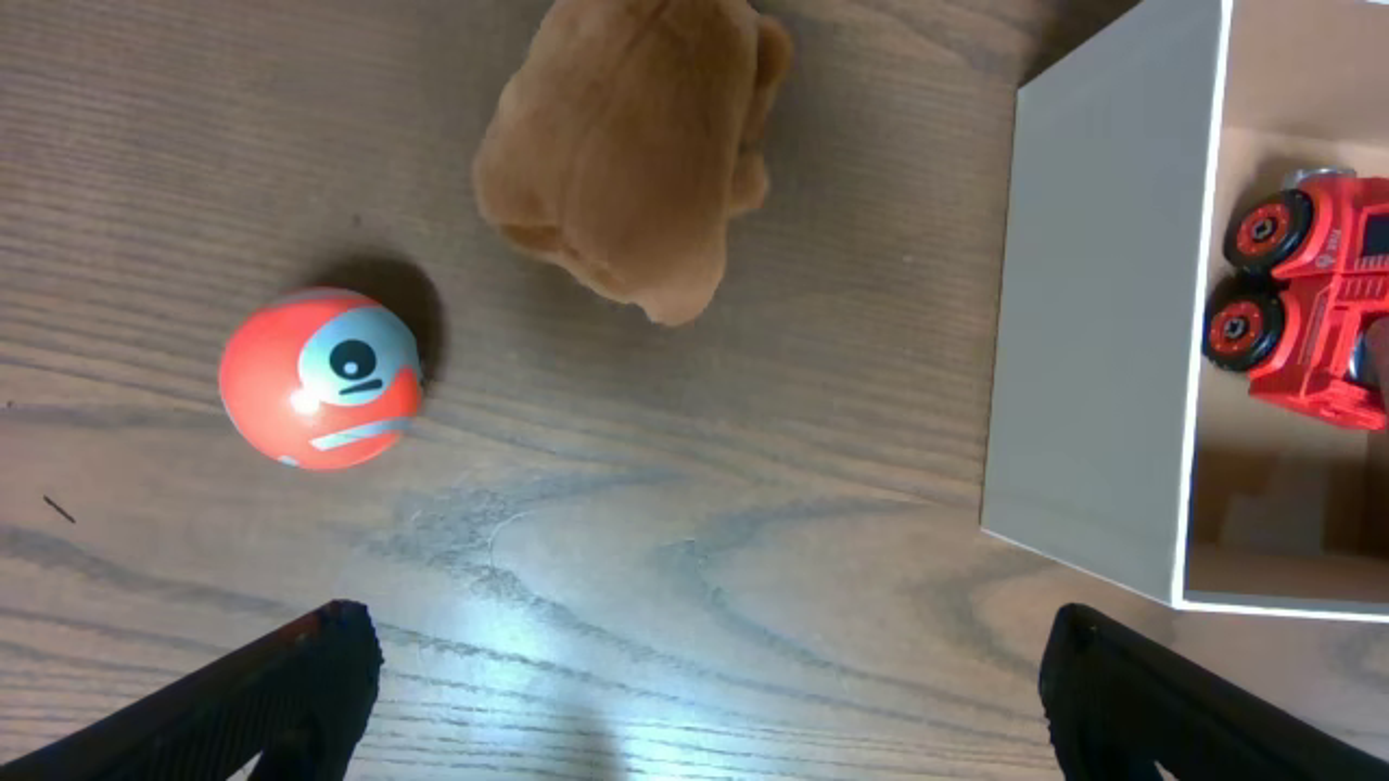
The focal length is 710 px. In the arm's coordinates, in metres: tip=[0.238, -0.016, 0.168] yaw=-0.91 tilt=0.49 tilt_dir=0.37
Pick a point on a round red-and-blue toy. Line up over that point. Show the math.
Round red-and-blue toy: at (320, 376)
Where the gripper would land: (631, 480)
Gap right in the picture ~ -0.095 m
Gap up in the picture ~ 0.038 m
Picture right, in the arm's axes = (cos(yaw), sin(yaw)) = (cos(-0.91), sin(-0.91)) = (0.614, -0.790)
Picture up, in the arm's axes = (-sin(yaw), cos(yaw)) = (0.790, 0.614)
Move = gap right * picture right + gap up * picture up = -0.095 * (0.614, -0.790) + 0.038 * (0.790, 0.614) = (-0.028, 0.098) m
New position = tip + move = (0.238, -0.016) + (-0.028, 0.098) = (0.210, 0.082) m
Distance to move = sqrt((-0.028)**2 + 0.098**2) = 0.102 m
Lined up already (within 0.02 m)? 0.102 >= 0.02, so no
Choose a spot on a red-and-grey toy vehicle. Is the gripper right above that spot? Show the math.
Red-and-grey toy vehicle: at (1305, 300)
Where the gripper would land: (631, 480)
Gap right in the picture ~ 0.252 m
Gap up in the picture ~ 0.072 m
Picture right, in the arm's axes = (cos(yaw), sin(yaw)) = (cos(-0.91), sin(-0.91)) = (0.614, -0.790)
Picture up, in the arm's axes = (-sin(yaw), cos(yaw)) = (0.790, 0.614)
Move = gap right * picture right + gap up * picture up = 0.252 * (0.614, -0.790) + 0.072 * (0.790, 0.614) = (0.212, -0.155) m
New position = tip + move = (0.238, -0.016) + (0.212, -0.155) = (0.450, -0.171) m
Distance to move = sqrt(0.212**2 + (-0.155)**2) = 0.263 m
Lined up (within 0.02 m)? 0.263 >= 0.02, so no
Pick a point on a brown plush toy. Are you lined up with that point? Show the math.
Brown plush toy: at (619, 170)
Where the gripper would land: (631, 480)
Gap right in the picture ~ -0.008 m
Gap up in the picture ~ 0.097 m
Picture right, in the arm's axes = (cos(yaw), sin(yaw)) = (cos(-0.91), sin(-0.91)) = (0.614, -0.790)
Picture up, in the arm's axes = (-sin(yaw), cos(yaw)) = (0.790, 0.614)
Move = gap right * picture right + gap up * picture up = -0.008 * (0.614, -0.790) + 0.097 * (0.790, 0.614) = (0.072, 0.066) m
New position = tip + move = (0.238, -0.016) + (0.072, 0.066) = (0.310, 0.050) m
Distance to move = sqrt(0.072**2 + 0.066**2) = 0.098 m
Lined up (within 0.02 m)? 0.098 >= 0.02, so no
